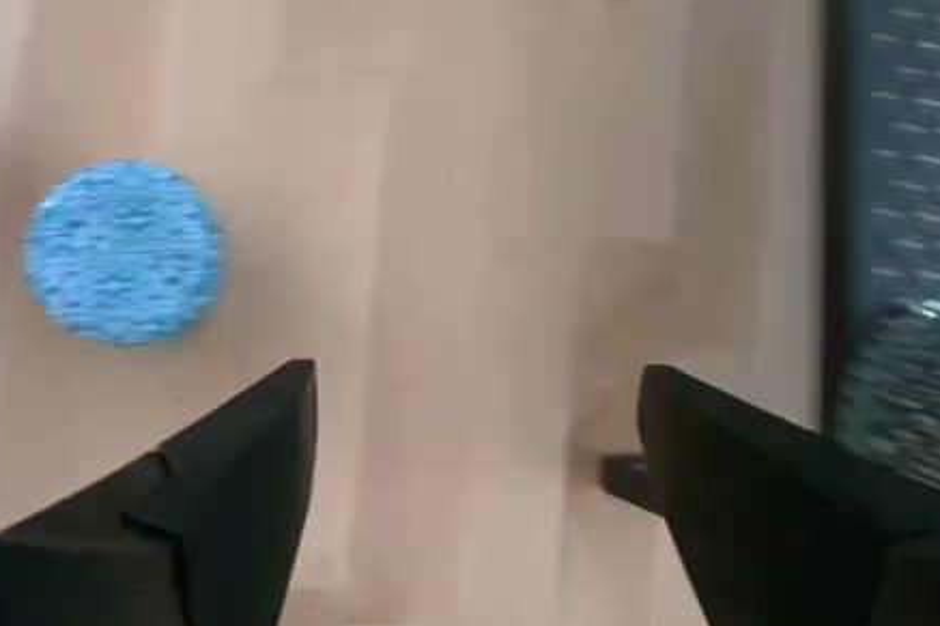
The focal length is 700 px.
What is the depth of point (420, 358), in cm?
29.0
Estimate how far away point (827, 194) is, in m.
0.19
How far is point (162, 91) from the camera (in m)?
0.27
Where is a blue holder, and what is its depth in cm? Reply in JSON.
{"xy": [125, 250], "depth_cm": 22.7}
